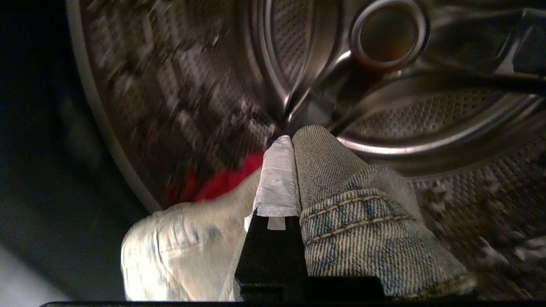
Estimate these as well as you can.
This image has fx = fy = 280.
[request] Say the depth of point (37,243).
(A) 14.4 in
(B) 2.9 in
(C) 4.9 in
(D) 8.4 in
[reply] (D) 8.4 in
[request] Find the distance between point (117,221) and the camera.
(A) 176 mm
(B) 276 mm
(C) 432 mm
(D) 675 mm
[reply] (B) 276 mm
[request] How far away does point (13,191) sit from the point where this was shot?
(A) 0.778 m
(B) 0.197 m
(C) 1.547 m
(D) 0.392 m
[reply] (B) 0.197 m
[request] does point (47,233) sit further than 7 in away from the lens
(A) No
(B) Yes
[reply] (B) Yes
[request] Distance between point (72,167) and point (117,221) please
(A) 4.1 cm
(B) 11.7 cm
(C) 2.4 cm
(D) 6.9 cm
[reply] (D) 6.9 cm
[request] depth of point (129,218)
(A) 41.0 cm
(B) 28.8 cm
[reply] (B) 28.8 cm
